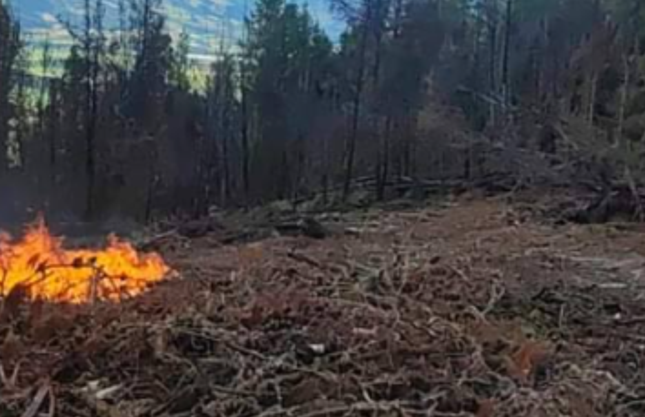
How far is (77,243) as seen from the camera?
1303 centimetres

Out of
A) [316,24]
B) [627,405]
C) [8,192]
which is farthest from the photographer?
[316,24]

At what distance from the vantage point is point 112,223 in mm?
20499

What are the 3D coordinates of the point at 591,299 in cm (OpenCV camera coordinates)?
(241, 82, 957)

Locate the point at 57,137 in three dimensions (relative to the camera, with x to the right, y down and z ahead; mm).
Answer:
(-7826, -2098, 29335)

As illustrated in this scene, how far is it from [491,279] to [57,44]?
961 inches

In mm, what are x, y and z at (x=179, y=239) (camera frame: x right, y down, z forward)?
(-2088, 453, 14693)

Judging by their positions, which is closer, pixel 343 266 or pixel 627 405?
pixel 627 405

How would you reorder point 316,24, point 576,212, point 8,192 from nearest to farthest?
point 576,212
point 8,192
point 316,24

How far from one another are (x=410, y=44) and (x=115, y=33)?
32.6 feet

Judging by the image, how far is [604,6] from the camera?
35.8 metres

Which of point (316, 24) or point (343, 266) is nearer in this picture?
point (343, 266)

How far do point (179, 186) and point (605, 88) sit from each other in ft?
47.2

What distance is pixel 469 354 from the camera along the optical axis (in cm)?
695

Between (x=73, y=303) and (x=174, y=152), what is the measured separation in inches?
920

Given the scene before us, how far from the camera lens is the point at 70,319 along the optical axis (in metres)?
6.88

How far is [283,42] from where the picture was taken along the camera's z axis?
39.5 meters

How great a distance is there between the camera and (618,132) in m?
28.0

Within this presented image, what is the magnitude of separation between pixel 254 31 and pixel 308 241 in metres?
27.5

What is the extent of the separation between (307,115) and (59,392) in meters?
28.1

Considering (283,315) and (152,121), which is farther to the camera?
(152,121)

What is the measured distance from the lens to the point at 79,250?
11.2 meters

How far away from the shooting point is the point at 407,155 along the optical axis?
30149mm
